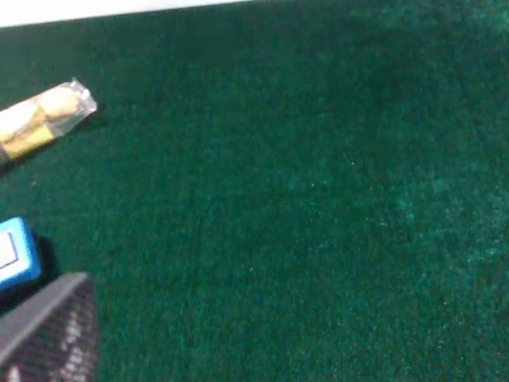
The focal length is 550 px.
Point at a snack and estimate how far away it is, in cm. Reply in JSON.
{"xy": [41, 119], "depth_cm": 53.8}
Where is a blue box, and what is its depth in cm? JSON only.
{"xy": [14, 256], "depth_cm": 42.5}
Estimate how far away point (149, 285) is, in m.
0.428
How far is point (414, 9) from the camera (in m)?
0.627
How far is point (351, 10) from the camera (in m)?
0.635
